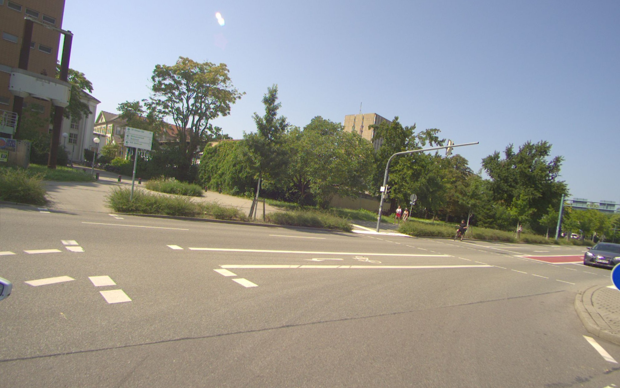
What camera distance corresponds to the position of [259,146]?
51.8 feet

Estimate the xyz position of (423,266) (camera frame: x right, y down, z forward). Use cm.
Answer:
(354, 193, 1005)

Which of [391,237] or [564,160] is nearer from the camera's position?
[391,237]

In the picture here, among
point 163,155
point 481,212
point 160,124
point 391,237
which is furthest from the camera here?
point 481,212

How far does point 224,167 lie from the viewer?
35.5 meters

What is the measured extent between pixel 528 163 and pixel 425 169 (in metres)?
42.6

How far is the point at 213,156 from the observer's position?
37.5 m

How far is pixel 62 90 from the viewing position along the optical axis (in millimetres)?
25003

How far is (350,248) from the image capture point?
12.1 meters

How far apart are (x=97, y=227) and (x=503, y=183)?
7111 centimetres

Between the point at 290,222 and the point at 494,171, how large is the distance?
63.6 m

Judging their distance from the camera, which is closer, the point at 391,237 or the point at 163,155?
the point at 391,237

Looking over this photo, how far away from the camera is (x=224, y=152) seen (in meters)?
36.5

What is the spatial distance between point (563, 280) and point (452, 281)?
19.2 ft

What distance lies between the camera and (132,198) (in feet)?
43.7

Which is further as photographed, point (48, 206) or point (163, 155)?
point (163, 155)

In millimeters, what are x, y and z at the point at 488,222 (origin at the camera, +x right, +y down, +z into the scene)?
(32802, 3537, 59066)

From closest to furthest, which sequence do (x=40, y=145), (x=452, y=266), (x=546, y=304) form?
(x=546, y=304) < (x=452, y=266) < (x=40, y=145)

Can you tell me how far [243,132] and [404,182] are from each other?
956 inches

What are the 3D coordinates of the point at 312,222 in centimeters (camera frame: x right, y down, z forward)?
(7, 106, 1805)

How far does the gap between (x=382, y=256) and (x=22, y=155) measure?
22717mm

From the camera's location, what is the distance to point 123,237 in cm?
800

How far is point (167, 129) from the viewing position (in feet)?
165
